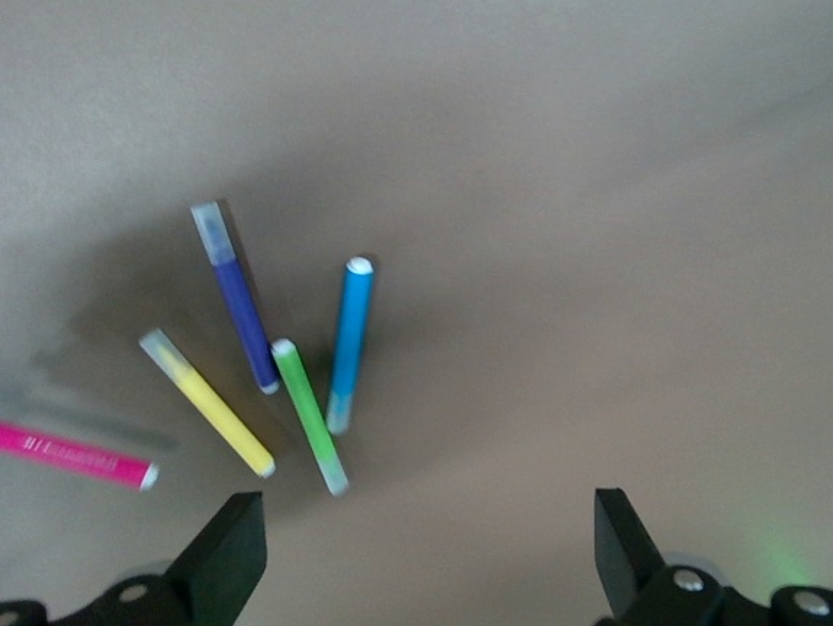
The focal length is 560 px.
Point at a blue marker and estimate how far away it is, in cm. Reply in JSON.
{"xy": [208, 215], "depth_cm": 33.0}
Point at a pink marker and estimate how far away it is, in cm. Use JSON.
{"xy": [44, 448], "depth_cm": 37.6}
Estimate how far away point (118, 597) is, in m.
0.101
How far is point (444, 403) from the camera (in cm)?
40.4
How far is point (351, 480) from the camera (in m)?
0.433
